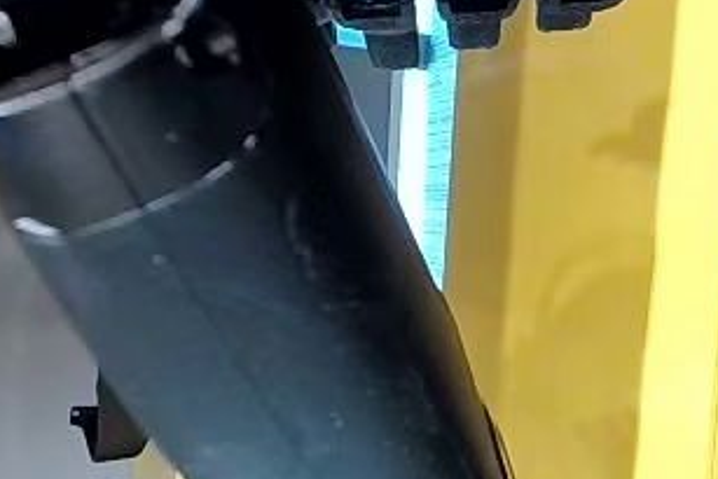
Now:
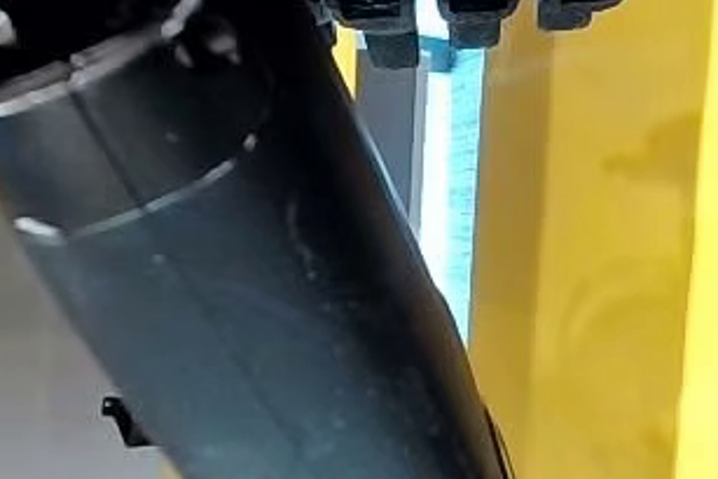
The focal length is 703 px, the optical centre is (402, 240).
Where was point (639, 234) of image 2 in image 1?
[605, 244]
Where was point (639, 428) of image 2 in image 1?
[602, 433]
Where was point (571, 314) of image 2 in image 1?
[540, 319]
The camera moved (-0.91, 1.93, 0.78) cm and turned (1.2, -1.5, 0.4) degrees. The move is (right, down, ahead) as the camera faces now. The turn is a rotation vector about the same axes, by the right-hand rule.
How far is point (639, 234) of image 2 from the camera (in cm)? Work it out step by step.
In image 1: (605, 244)
Lens distortion: small
Without the rotation = (605, 244) rotated by (-1.2, 1.5, -0.4) degrees = (625, 257)
Parallax in y = 257 - 234 = 23 px
Pixels from centre = 257 - 240 = 17 px
Depth = (focal length * move down - pixels from centre * move ahead) / parallax = (703 * 1.93 - 17 * 0.78) / 23 = (1356.79 - 13.26) / 23 = 1343.53 / 23 = 58.4 cm
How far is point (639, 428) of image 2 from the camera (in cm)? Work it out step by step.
In image 1: (602, 433)
Lens distortion: small
Without the rotation = (602, 433) rotated by (-1.2, 1.5, -0.4) degrees = (625, 449)
Parallax in y = 449 - 428 = 21 px
Pixels from centre = 449 - 240 = 209 px
Depth = (focal length * move down - pixels from centre * move ahead) / parallax = (703 * 1.93 - 209 * 0.78) / 21 = (1356.79 - 163.02) / 21 = 1193.77 / 21 = 56.8 cm
